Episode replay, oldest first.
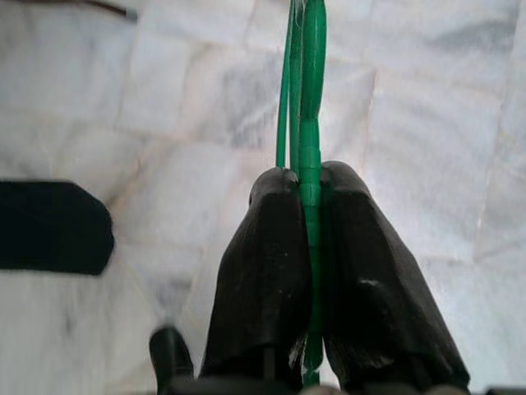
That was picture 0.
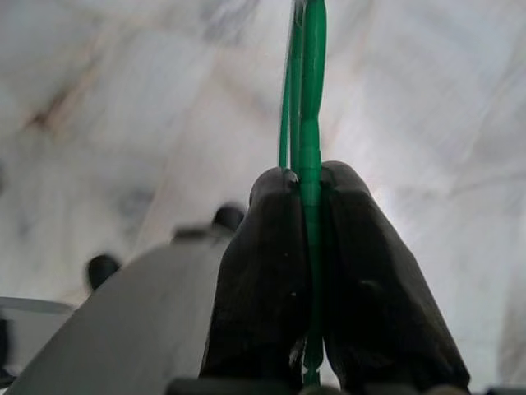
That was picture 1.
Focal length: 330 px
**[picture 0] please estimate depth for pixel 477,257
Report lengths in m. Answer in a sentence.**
I'd say 0.624 metres.

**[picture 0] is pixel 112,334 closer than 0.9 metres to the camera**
Yes

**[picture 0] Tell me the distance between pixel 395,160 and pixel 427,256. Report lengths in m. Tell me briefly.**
Approximately 0.199 metres.

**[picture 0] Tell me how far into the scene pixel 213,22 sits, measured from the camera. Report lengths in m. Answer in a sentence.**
The depth is 0.799 metres.

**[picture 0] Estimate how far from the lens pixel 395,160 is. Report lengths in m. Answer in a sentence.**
Its depth is about 0.674 metres.

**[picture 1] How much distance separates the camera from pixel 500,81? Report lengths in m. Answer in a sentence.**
I'd say 0.600 metres.

